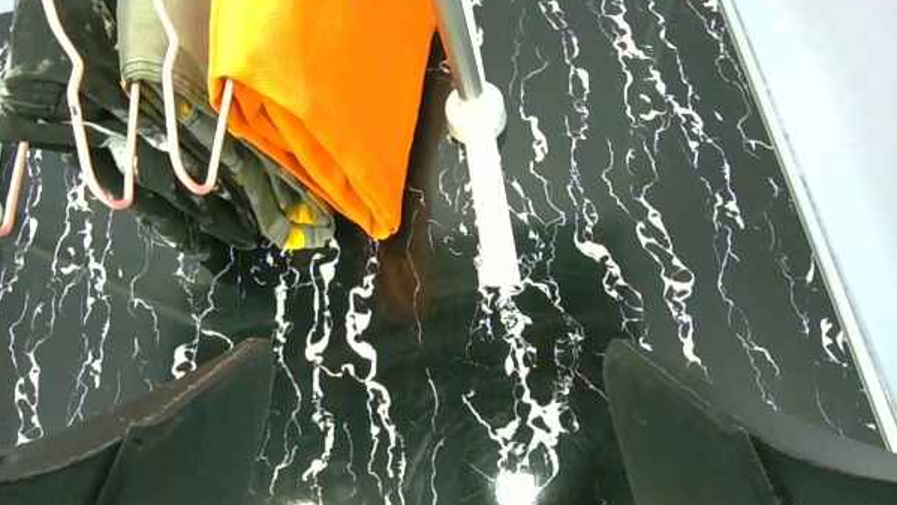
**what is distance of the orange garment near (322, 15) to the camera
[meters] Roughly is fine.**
around 0.39 m

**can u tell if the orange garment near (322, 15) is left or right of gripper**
left

